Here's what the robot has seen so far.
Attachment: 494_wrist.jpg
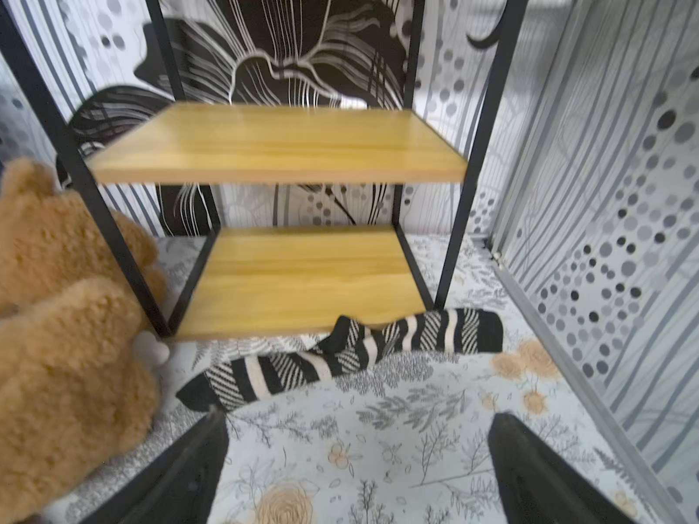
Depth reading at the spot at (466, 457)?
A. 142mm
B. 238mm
B
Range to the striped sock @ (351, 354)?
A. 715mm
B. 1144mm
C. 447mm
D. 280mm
D
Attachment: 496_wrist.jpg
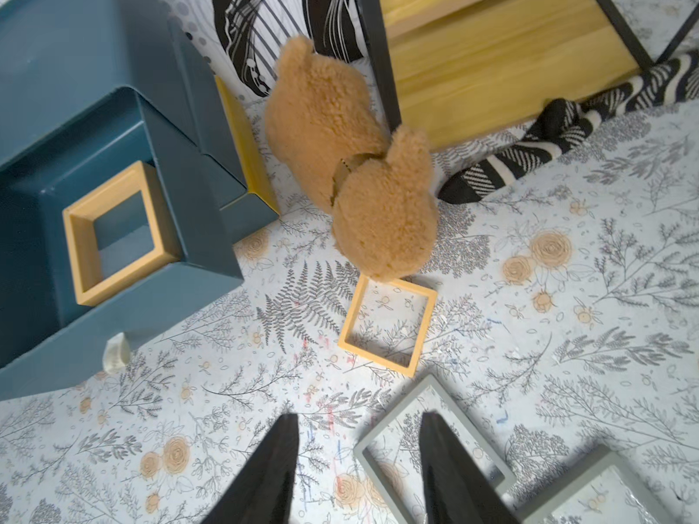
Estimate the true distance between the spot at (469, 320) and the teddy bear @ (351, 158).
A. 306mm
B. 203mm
B
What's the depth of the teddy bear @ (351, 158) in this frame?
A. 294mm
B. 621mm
A
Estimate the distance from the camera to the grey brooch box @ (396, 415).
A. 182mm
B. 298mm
B
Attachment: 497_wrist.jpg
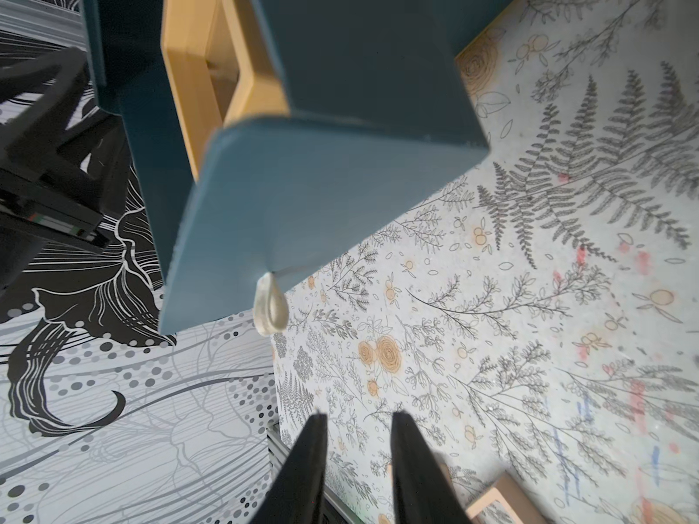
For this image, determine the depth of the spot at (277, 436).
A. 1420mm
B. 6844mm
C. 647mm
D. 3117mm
C
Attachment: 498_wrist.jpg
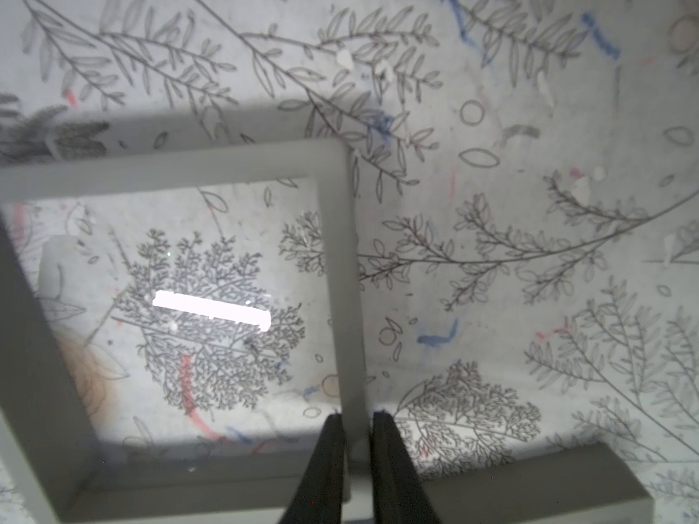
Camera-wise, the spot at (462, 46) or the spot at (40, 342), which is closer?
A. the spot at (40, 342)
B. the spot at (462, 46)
B
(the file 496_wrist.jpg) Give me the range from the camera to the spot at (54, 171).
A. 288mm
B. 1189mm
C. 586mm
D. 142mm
A
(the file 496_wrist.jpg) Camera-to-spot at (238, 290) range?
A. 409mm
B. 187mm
A
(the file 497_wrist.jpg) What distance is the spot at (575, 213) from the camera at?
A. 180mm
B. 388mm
A
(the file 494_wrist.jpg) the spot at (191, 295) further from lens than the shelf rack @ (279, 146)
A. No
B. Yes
B
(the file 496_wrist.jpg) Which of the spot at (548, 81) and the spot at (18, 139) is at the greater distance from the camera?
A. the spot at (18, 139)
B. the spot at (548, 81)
B
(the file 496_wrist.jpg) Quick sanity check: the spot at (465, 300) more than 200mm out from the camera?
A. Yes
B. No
A
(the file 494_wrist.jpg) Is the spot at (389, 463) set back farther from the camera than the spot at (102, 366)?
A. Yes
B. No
A
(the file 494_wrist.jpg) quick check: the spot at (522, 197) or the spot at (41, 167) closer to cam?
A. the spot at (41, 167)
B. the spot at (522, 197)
A
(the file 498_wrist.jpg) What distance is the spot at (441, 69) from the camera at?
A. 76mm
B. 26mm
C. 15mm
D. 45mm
A
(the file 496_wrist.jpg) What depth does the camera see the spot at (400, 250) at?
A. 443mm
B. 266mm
B
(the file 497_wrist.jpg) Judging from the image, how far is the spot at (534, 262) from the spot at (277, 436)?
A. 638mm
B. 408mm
A
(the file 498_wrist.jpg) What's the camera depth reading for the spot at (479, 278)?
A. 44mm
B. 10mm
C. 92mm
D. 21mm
C
